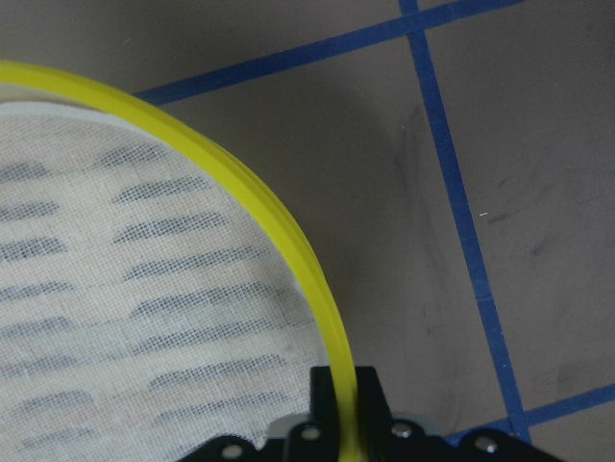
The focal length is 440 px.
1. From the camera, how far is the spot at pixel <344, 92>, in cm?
25 centimeters.
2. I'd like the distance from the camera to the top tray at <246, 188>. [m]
0.13 meters.
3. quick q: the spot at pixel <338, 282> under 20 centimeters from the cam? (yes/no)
No.
